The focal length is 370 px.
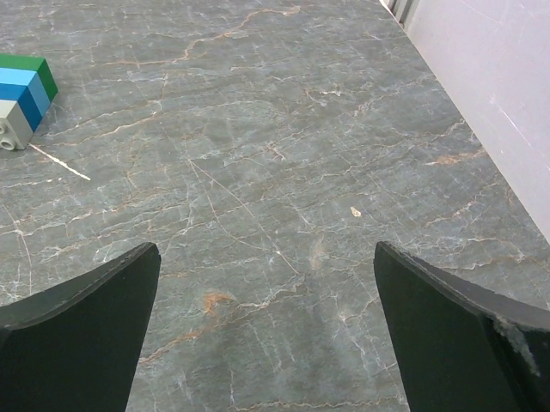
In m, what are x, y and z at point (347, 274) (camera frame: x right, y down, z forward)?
(0.049, 0.046, 0.252)

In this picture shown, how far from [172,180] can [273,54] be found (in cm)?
20.5

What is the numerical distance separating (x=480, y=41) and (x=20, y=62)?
0.44m

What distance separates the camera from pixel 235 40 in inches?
16.22

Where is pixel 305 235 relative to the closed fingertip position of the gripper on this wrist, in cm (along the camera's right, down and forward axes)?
(2.5, 0.4, 11.7)

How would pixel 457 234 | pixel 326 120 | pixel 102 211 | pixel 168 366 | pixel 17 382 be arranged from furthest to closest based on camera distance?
1. pixel 326 120
2. pixel 457 234
3. pixel 102 211
4. pixel 168 366
5. pixel 17 382

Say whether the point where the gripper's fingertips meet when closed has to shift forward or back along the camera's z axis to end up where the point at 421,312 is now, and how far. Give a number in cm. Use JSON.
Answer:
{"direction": "back", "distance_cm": 4.3}

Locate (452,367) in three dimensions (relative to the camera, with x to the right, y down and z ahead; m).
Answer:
(0.042, 0.039, 0.088)

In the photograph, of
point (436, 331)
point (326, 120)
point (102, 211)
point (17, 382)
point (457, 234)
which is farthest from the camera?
point (326, 120)

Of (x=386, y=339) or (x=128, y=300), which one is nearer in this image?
(x=128, y=300)

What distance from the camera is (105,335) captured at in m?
0.10

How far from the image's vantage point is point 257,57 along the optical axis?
39.7 cm

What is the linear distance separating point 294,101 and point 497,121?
205 mm

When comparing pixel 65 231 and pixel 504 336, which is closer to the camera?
pixel 504 336

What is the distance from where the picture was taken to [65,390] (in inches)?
3.19

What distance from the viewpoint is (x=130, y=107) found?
0.33 meters

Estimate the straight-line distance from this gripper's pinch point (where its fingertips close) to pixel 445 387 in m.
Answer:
0.08

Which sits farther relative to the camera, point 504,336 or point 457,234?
point 457,234

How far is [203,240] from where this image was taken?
0.830 ft

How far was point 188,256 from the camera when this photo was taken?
0.804ft

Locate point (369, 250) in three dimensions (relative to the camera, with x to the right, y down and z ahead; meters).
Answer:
(0.068, 0.032, 0.267)

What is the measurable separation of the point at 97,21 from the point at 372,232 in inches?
14.62

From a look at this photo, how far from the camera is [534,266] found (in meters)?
0.28

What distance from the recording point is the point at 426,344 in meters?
0.10

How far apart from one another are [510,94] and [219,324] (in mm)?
343

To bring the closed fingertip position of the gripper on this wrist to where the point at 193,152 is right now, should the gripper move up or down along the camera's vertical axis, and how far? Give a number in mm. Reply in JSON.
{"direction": "up", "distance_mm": 61}

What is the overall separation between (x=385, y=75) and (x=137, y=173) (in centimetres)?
28.6
